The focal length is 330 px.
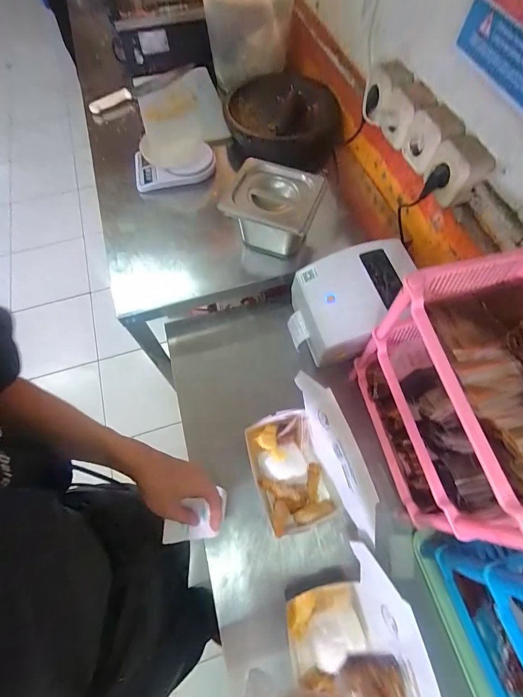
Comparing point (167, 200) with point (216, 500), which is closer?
point (216, 500)

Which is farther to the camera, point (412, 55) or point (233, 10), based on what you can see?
point (233, 10)

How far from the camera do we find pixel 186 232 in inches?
30.95

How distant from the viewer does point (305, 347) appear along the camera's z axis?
28.61 inches

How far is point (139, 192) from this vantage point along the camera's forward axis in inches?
32.15

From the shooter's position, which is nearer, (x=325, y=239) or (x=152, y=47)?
(x=325, y=239)

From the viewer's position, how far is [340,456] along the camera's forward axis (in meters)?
0.533

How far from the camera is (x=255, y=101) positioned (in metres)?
0.836

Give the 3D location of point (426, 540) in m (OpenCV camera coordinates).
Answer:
(0.291, 0.339, 0.581)

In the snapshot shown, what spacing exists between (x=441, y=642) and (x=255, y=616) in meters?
0.390

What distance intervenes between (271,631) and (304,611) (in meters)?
0.074

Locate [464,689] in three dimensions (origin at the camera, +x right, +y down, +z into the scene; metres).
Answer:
(0.364, 0.611, 0.588)

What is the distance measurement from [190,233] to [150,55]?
760 millimetres

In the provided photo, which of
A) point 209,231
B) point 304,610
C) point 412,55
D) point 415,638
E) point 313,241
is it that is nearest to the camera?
point 415,638

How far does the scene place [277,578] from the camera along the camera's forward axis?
57.2 centimetres

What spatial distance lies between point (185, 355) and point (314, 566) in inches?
18.83

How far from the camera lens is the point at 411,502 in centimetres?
54.0

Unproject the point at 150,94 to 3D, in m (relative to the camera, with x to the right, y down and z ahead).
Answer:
(-0.342, -0.783, 1.002)

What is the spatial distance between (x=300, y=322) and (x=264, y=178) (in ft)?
1.018

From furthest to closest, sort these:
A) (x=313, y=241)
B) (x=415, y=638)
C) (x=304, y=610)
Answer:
(x=313, y=241) → (x=304, y=610) → (x=415, y=638)

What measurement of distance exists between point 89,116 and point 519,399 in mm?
1308

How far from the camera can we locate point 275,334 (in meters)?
0.731

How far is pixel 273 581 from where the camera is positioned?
57.0cm
